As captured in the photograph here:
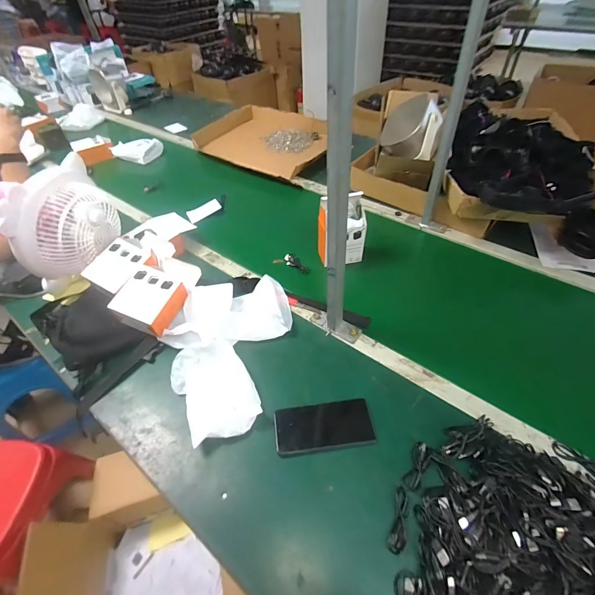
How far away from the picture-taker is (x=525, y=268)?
0.778 meters

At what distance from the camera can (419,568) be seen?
41.6 cm

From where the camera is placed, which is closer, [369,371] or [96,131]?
[369,371]

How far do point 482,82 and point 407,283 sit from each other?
2.058 metres

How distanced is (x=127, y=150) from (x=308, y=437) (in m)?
1.236

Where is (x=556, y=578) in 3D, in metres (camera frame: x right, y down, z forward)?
(0.284, 0.309, 0.361)

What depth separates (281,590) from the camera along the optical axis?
16.16 inches

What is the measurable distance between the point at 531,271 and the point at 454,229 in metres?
0.199

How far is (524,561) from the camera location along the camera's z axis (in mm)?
379

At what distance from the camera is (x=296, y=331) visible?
665 millimetres

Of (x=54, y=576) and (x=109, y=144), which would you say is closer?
(x=54, y=576)

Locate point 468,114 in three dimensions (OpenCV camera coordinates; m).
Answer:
(0.469, -0.503, 0.902)

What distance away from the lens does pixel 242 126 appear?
1.325 m

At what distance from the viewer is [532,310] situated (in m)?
0.788

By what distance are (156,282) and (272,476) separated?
16.41 inches

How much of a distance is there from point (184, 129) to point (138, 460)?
1.373 metres

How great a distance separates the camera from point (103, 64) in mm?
1640

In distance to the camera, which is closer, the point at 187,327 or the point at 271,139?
the point at 187,327

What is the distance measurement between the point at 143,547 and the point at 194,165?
121.4 centimetres

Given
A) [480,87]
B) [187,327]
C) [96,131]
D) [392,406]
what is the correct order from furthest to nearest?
[480,87], [96,131], [187,327], [392,406]

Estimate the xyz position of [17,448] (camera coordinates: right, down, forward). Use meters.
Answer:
(-0.679, 0.367, 0.797)

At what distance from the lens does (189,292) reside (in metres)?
0.695

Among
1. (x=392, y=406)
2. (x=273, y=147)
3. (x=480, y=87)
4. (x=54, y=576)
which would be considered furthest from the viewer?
(x=480, y=87)
